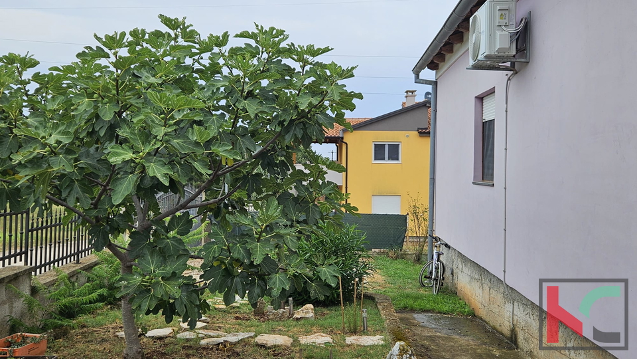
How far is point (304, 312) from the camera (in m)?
7.797
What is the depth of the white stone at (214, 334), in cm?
640.2
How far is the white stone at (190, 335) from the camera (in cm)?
628.9
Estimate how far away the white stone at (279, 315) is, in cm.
768.8
